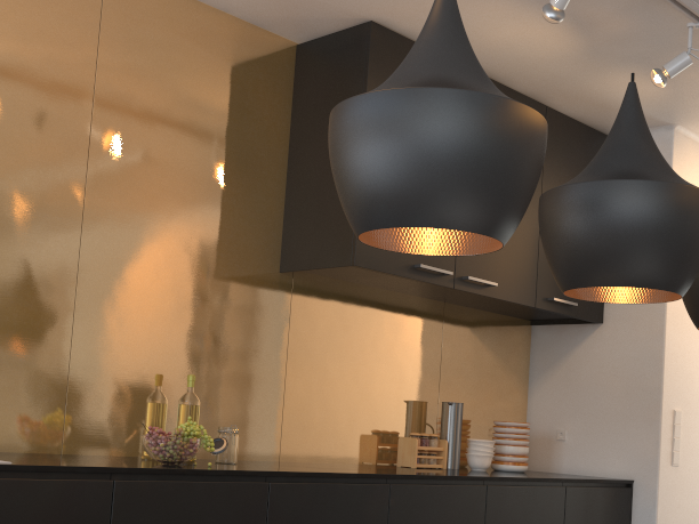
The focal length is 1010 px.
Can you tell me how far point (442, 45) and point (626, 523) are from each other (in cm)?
394

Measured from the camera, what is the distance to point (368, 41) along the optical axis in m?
4.37

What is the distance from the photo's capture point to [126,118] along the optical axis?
4.04 m

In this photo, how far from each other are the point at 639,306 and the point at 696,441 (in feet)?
2.70

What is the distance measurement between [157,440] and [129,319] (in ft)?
2.31

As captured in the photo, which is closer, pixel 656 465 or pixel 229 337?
pixel 229 337

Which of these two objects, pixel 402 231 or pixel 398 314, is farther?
pixel 398 314

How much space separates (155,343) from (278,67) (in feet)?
4.58

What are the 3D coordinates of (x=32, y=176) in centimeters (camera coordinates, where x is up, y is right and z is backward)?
(31, -115, -373)

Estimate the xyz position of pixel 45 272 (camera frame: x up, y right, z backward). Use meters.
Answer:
(-0.04, -1.12, -3.73)

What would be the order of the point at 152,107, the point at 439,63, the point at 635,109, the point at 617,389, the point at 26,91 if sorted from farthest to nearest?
the point at 617,389 → the point at 152,107 → the point at 26,91 → the point at 635,109 → the point at 439,63

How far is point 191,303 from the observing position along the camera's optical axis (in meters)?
4.18

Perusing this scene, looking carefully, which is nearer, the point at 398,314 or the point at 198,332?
the point at 198,332

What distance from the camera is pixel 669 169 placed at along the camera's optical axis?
234cm

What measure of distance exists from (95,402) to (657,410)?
2946 millimetres

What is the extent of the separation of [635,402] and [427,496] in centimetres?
174

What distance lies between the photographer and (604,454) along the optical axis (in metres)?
5.40

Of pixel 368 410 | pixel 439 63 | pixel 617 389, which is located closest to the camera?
pixel 439 63

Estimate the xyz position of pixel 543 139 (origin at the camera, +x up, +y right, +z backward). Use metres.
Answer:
(0.22, 0.35, -1.85)

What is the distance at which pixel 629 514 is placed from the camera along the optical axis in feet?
17.1

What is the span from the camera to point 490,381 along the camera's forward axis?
18.3 ft

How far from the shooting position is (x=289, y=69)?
4.67 meters

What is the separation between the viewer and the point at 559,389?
568 cm
